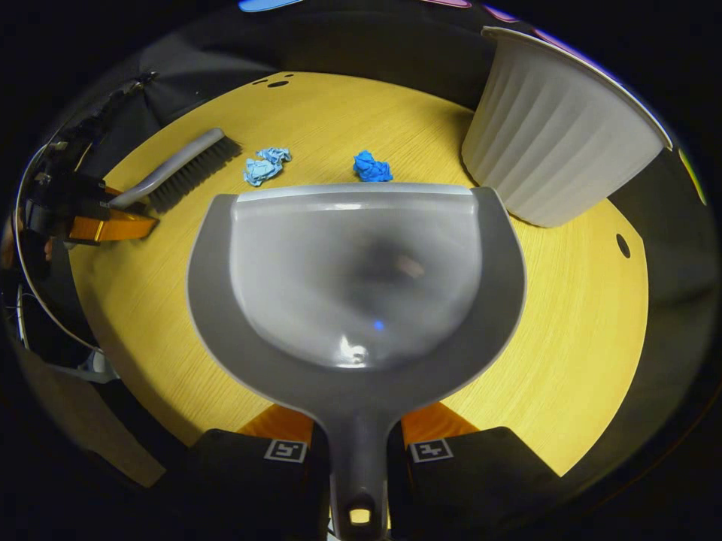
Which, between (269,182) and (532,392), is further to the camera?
(269,182)

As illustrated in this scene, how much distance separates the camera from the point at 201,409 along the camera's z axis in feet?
0.489

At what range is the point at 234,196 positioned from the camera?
0.160 metres

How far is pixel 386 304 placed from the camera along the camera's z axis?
14.8 centimetres

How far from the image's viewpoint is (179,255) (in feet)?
0.673

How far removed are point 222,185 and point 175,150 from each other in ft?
0.669

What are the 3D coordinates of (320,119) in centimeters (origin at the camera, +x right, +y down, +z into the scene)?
(-5.7, -25.4, 28.7)

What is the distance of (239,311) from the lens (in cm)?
14.1

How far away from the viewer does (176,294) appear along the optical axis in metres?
0.190

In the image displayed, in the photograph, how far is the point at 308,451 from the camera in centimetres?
6.1

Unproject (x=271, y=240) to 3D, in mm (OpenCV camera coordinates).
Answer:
(-62, -24, 158)

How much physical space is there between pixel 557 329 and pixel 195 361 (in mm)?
359

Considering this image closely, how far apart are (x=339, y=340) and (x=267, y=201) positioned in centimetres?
12.1

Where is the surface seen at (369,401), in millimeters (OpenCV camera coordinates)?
(5, 74, 103)

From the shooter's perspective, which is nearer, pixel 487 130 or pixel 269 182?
pixel 487 130

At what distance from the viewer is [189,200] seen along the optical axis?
0.231 meters

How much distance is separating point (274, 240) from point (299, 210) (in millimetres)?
30

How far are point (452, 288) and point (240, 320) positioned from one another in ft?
0.455

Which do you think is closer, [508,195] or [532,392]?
[532,392]

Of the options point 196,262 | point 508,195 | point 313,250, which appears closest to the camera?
point 196,262

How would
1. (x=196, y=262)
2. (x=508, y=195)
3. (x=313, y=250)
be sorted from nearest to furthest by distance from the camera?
(x=196, y=262), (x=313, y=250), (x=508, y=195)

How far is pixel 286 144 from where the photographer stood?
0.264 metres

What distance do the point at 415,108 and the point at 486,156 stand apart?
0.208 meters
